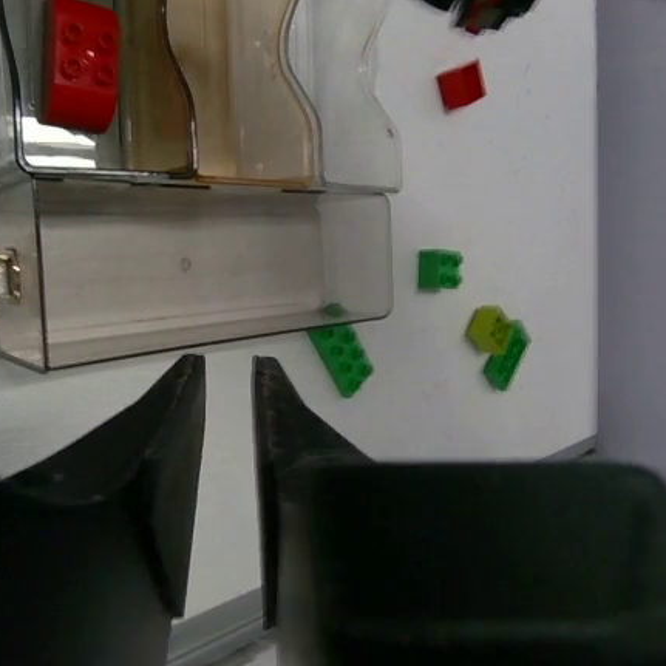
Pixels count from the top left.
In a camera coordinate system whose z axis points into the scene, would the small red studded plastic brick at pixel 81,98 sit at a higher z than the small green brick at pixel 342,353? no
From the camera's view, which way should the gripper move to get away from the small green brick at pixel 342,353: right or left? left
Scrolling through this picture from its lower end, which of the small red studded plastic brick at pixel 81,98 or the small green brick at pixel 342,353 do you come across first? the small green brick
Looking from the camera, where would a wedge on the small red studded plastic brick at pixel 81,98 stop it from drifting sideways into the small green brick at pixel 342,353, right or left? right
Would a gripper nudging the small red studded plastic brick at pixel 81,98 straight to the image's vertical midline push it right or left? right
